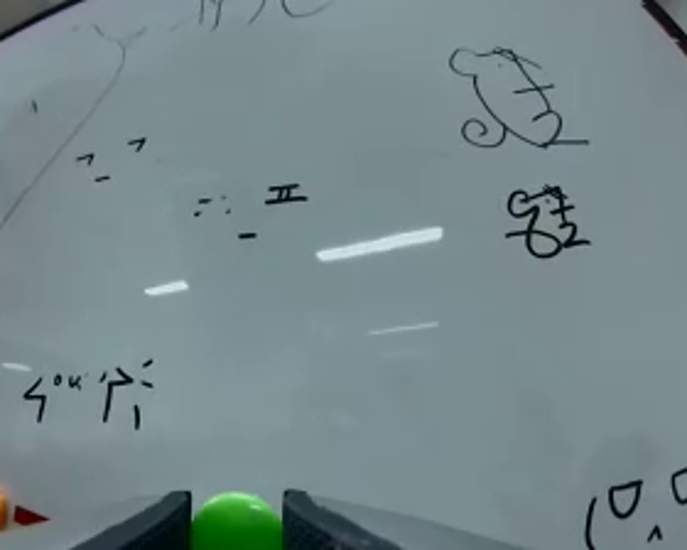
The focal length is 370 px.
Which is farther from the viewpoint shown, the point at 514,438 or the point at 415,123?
the point at 415,123

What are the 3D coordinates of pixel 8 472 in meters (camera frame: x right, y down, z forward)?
(-0.190, 0.117, 0.140)

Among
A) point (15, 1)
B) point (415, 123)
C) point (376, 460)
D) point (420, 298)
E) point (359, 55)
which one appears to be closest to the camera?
point (376, 460)

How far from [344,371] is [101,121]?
26.9 centimetres

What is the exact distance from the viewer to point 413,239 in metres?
0.204

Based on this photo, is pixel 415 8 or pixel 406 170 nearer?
pixel 406 170

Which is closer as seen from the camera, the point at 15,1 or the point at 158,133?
the point at 158,133

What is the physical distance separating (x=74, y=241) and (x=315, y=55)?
0.736 ft

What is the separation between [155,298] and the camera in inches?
7.39

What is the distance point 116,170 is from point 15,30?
422mm

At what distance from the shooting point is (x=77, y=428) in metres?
0.155

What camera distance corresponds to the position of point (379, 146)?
230 mm

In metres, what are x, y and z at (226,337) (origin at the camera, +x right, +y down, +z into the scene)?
(-0.059, 0.032, 0.180)

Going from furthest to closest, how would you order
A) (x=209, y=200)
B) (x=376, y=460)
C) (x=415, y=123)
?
1. (x=415, y=123)
2. (x=209, y=200)
3. (x=376, y=460)

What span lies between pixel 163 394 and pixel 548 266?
8.45 inches

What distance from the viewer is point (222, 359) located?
0.175 meters

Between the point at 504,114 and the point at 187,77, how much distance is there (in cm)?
23.4

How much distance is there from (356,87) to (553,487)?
26.1cm

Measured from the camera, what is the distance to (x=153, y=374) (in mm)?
170

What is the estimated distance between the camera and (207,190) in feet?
0.712

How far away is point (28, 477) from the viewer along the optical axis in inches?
5.55

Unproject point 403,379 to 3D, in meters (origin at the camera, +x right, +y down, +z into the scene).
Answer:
(0.029, 0.048, 0.174)

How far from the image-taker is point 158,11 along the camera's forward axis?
12.33 inches
